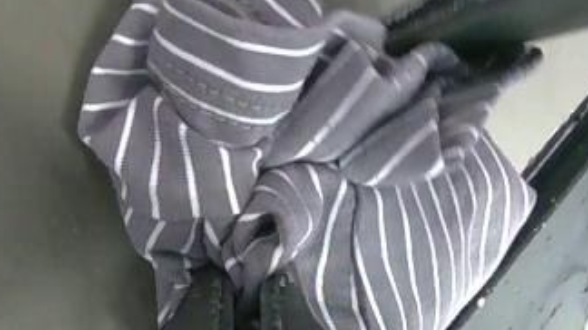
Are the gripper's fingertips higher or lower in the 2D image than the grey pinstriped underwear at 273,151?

In the 2D image, the gripper's fingertips appear lower than the grey pinstriped underwear at 273,151.

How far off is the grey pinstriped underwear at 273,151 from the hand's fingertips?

The gap is 3.3 centimetres.

